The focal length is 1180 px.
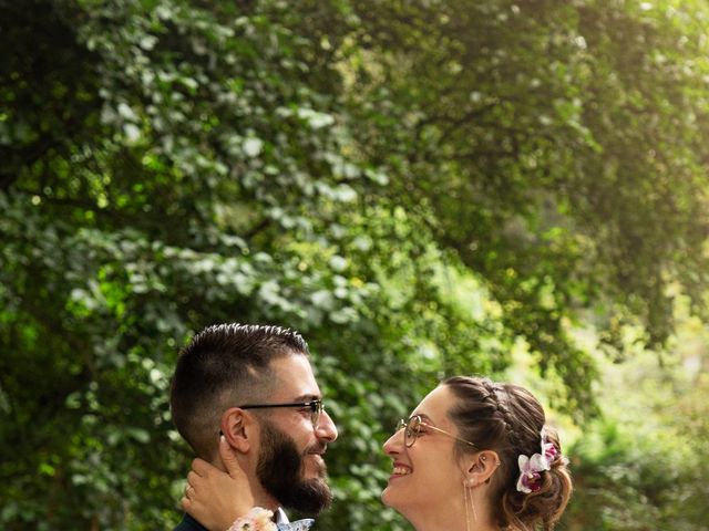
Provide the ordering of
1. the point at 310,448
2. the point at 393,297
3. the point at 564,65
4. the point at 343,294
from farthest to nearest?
the point at 393,297 → the point at 564,65 → the point at 343,294 → the point at 310,448

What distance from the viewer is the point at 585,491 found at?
36.9ft

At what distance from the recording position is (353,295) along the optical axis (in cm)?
547

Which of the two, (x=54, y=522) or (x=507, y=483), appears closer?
(x=507, y=483)

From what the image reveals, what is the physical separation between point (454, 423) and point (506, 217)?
4.73 meters

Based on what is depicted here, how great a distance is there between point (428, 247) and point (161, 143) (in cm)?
320

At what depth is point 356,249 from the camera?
25.0 feet

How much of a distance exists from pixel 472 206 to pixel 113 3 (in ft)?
10.5

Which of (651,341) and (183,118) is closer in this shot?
(183,118)

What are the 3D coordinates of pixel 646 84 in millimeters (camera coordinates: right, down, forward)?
(1688, -1048, 6852)

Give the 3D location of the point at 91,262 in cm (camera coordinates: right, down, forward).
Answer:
(-116, -1, 522)

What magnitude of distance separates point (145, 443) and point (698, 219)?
12.0ft

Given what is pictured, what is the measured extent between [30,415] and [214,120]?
230 cm

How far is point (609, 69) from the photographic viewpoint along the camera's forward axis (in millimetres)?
6789

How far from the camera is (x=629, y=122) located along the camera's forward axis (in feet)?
22.6

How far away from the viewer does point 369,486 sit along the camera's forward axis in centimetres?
581

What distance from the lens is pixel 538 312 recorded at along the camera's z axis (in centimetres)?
764

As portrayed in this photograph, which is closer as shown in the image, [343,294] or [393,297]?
[343,294]

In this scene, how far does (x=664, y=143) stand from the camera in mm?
6863

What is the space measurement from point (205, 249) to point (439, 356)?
2.53 meters

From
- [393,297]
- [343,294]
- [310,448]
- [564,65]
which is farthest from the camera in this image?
[393,297]

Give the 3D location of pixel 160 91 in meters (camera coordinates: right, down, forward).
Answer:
(-0.87, -0.78, 5.30)

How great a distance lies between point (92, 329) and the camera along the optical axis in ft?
17.9
